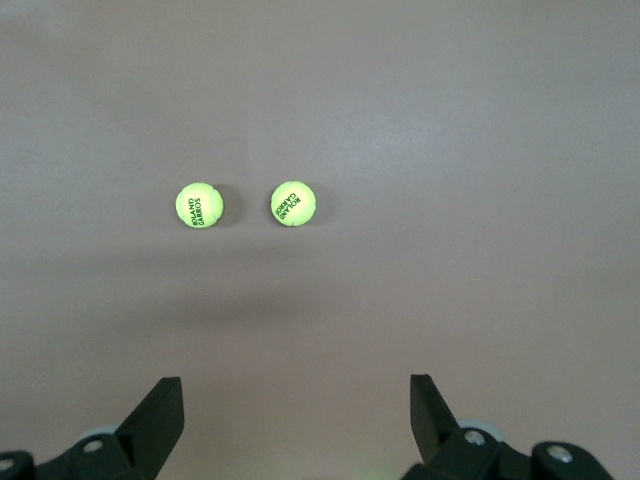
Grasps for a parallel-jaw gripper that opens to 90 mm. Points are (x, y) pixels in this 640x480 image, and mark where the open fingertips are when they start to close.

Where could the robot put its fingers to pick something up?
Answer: [[274, 182], [313, 224]]

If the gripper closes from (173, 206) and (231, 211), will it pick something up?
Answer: Yes

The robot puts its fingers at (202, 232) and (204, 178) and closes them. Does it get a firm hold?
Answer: Yes

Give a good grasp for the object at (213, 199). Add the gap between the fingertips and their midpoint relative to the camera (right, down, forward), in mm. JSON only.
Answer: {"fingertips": [[195, 177], [208, 232]], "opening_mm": 86, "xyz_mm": [-184, -55, 590]}

